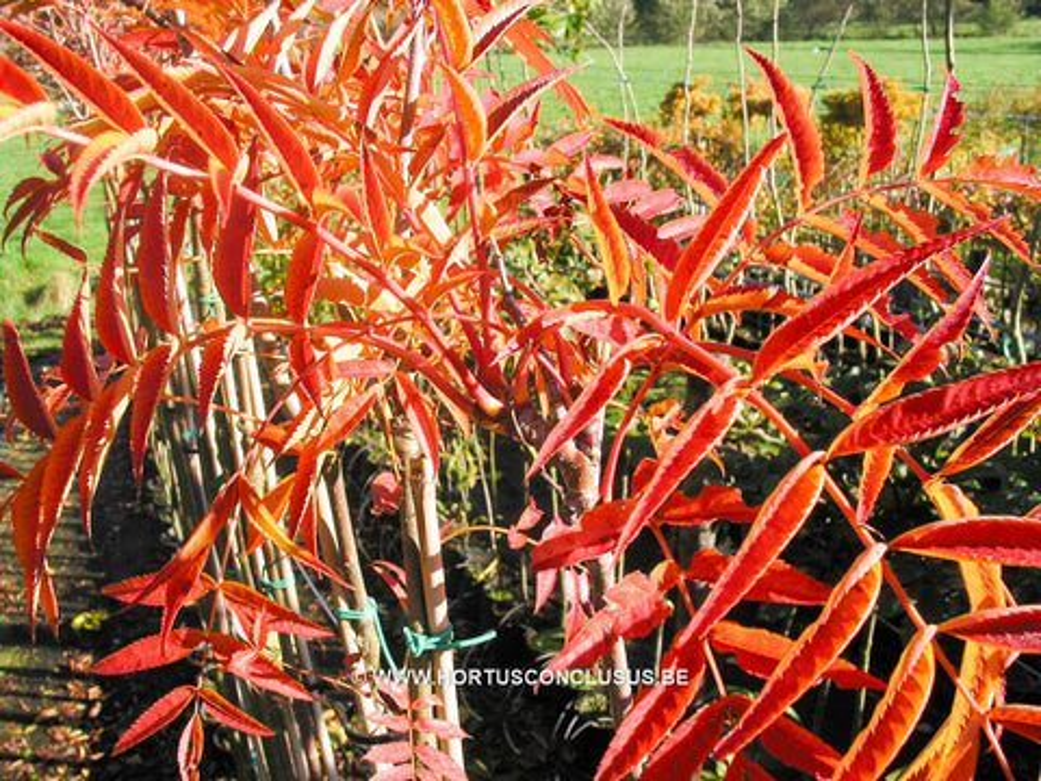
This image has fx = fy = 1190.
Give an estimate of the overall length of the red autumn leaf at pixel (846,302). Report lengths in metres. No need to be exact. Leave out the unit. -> 0.12
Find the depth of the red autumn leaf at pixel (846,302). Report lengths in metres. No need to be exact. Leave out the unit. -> 0.51
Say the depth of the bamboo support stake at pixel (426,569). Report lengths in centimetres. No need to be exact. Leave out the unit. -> 84
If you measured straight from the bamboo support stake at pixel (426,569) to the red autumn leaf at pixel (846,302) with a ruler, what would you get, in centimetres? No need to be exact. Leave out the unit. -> 42
